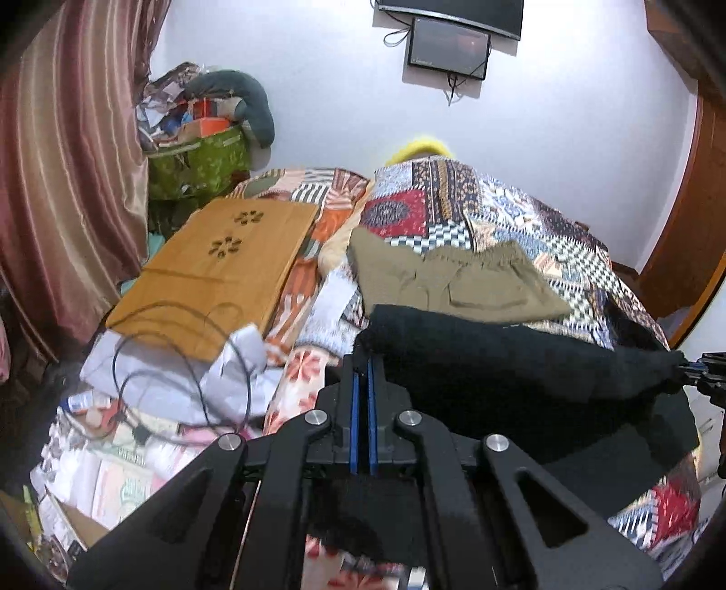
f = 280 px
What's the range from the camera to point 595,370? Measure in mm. I'd estimate 113 mm.
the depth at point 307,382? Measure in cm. About 26.6 cm from the camera.
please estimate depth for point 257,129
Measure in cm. 126.1 cm or so.
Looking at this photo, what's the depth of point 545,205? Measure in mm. Depth: 726 mm.
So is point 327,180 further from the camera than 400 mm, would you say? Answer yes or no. yes
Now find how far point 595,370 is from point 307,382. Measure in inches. It's about 9.7 in.
